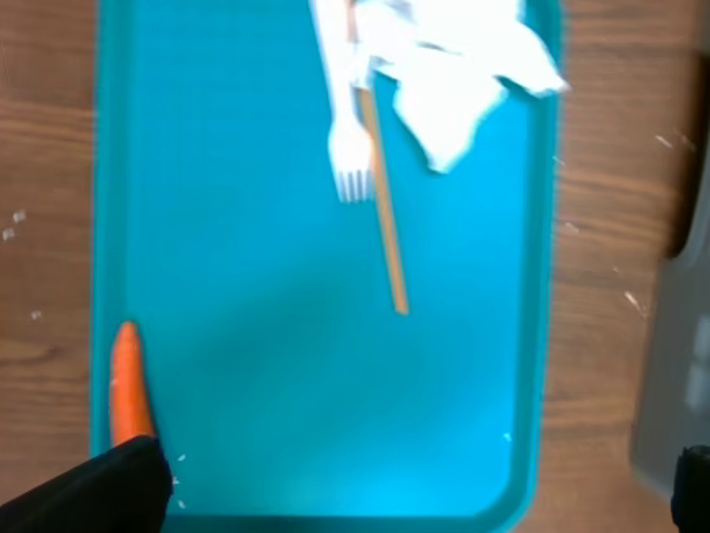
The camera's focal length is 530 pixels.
depth order the point at (72, 256) vs the point at (700, 432) - farther ... The point at (72, 256)
the point at (700, 432)–the point at (618, 373) distance ... 7.5 cm
the point at (386, 117) z distance from camera ... 36.7 cm
